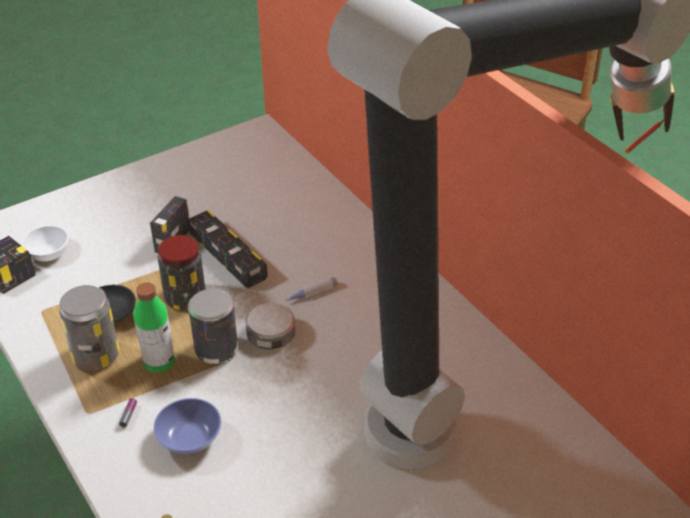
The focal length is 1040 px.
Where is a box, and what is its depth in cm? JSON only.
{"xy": [170, 221], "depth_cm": 192.7}
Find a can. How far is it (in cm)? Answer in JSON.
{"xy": [270, 325], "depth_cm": 176.5}
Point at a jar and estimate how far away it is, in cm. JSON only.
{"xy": [180, 270], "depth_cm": 177.5}
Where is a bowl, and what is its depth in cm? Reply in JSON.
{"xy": [187, 425], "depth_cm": 164.6}
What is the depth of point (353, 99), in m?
1.94
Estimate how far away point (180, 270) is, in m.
1.77
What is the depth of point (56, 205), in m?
2.07
